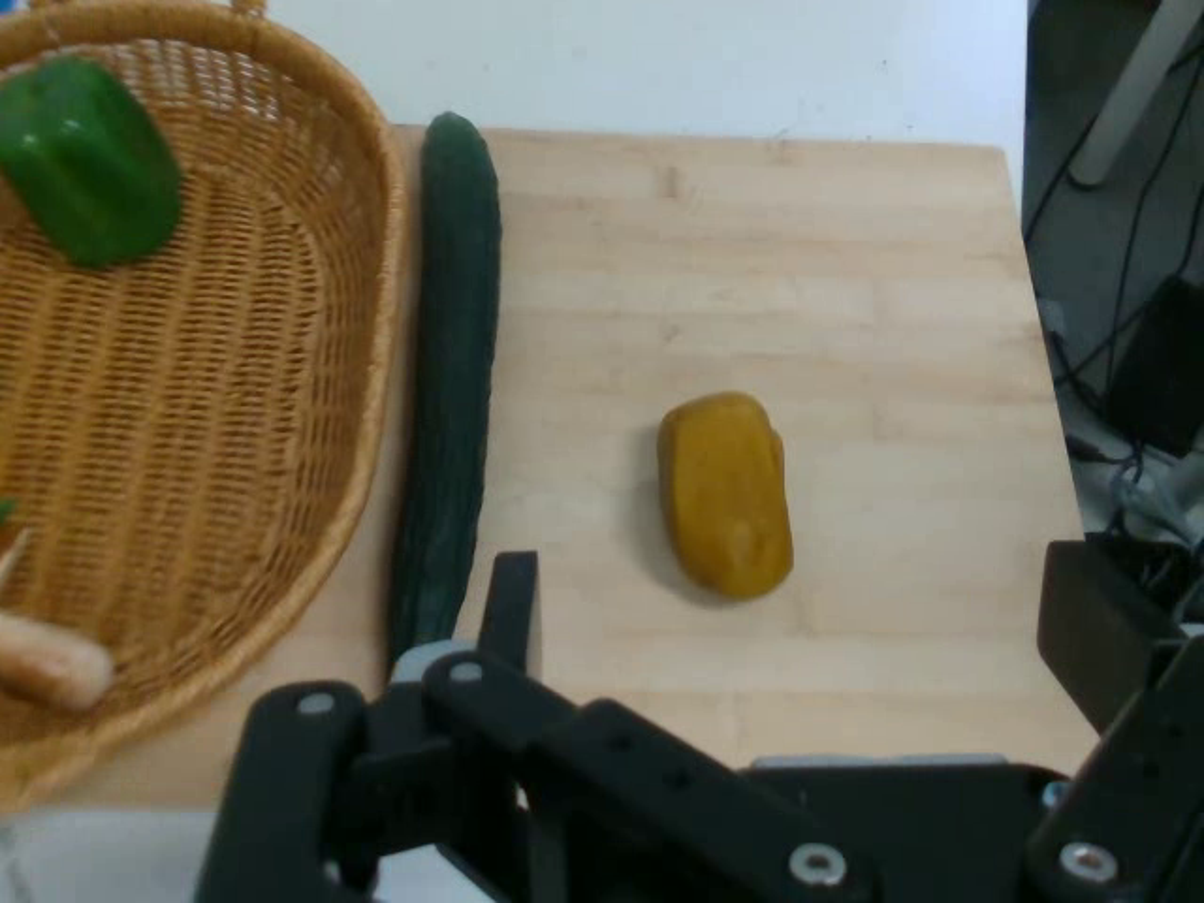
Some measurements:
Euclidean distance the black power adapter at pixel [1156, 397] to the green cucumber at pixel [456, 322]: 98.1 centimeters
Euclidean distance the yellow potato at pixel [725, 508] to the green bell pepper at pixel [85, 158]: 31.9 centimeters
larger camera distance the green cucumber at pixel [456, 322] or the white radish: The green cucumber
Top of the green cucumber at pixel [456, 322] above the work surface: 5.1 centimeters
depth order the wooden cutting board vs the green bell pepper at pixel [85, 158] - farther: The wooden cutting board
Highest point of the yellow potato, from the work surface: 5.1 centimeters
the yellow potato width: 5.3 centimeters
